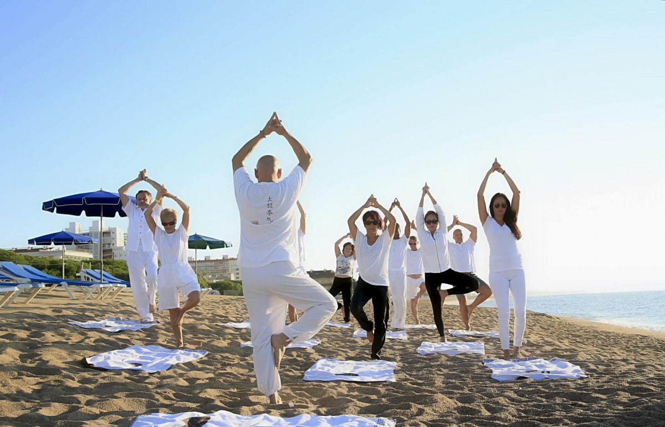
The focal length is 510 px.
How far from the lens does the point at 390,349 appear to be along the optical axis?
7285mm

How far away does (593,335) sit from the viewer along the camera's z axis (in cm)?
1132

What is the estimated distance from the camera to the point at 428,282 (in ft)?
26.7

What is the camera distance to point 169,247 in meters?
6.62

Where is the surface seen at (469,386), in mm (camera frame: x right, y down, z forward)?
(1260, 1591, 4668)

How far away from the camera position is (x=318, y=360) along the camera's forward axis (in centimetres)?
632

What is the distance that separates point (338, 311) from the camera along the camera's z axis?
13688 mm

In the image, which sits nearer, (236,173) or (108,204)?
(236,173)

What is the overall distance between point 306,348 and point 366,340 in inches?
57.4

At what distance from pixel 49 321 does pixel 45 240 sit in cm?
1440

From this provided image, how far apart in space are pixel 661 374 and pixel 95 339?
21.7ft

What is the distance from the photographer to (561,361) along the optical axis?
5.54m

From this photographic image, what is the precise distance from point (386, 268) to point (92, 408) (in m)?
3.68

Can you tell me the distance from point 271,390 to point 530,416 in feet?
6.30

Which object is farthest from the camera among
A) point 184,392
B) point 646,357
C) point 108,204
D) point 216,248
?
point 216,248

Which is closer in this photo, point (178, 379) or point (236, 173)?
point (236, 173)

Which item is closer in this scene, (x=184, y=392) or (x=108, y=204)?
(x=184, y=392)

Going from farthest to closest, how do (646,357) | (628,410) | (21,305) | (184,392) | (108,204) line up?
1. (108,204)
2. (21,305)
3. (646,357)
4. (184,392)
5. (628,410)

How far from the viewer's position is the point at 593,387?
4.43 m

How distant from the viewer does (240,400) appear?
13.8 ft

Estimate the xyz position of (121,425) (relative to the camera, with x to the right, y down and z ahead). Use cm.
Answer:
(-142, 142, 341)

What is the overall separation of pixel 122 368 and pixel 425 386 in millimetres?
3057

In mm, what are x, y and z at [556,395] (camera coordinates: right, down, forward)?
(1841, 1490, 4172)
